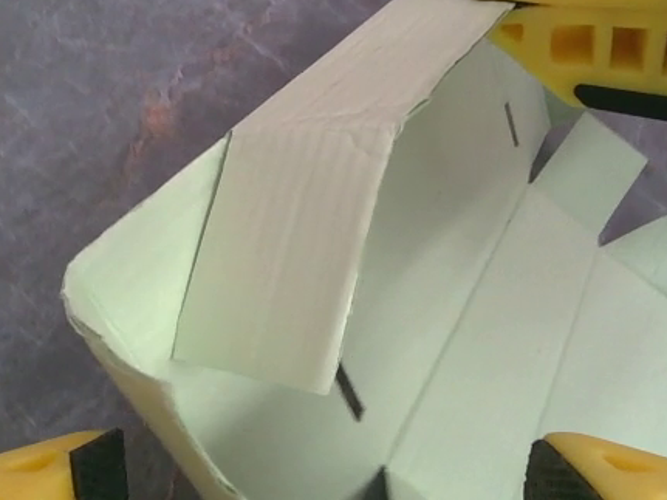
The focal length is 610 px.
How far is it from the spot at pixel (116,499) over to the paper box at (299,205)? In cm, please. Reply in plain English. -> About 5.5 centimeters, straight-line.
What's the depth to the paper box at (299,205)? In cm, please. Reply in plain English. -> Around 10.7 centimeters.
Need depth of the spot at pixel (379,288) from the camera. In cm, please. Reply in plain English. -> 19.0 centimeters, roughly.
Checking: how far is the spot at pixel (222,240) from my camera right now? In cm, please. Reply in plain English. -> 11.1 centimeters, roughly.
